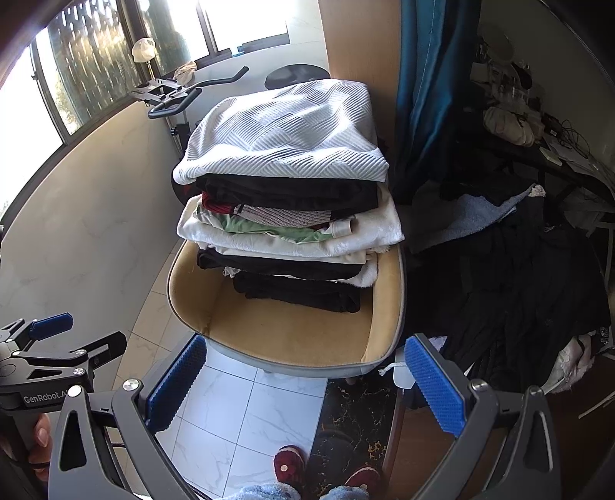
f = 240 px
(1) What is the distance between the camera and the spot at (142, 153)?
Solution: 1.069 meters
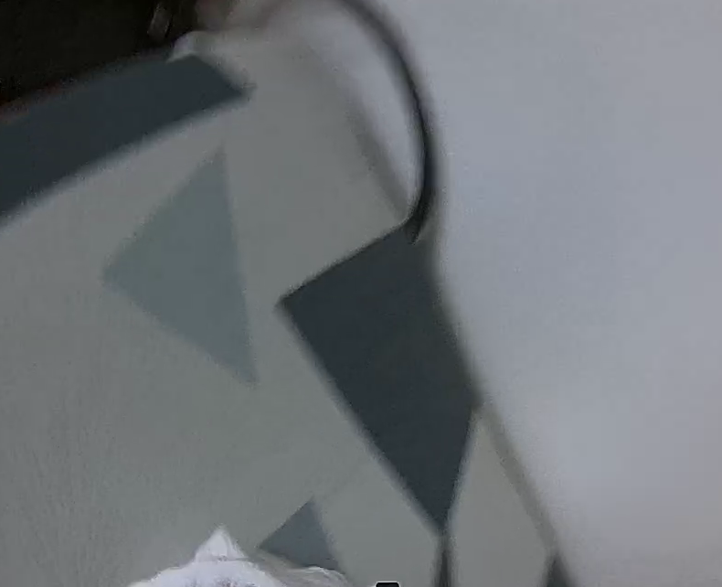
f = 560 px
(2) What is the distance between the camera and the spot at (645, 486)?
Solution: 0.222 meters
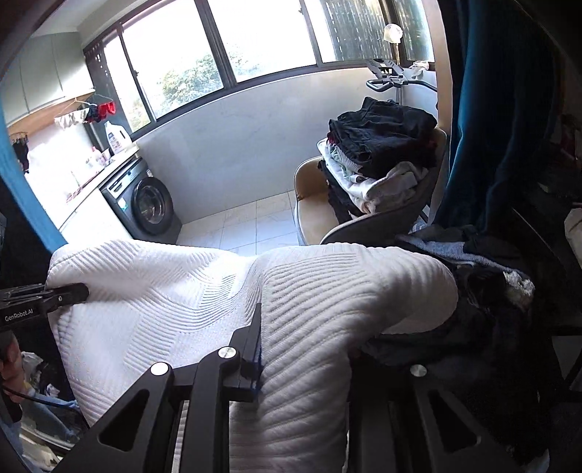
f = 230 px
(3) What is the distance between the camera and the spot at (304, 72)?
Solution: 1.384 meters
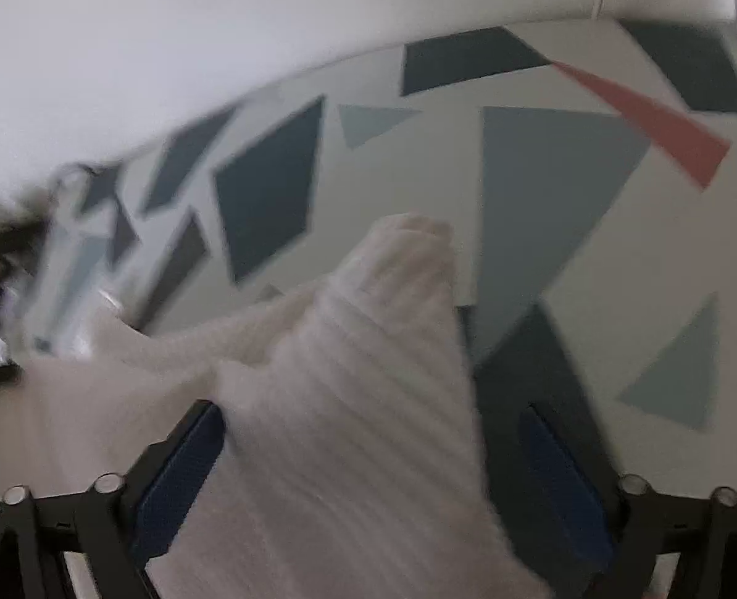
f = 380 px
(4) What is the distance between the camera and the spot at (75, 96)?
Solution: 0.267 meters
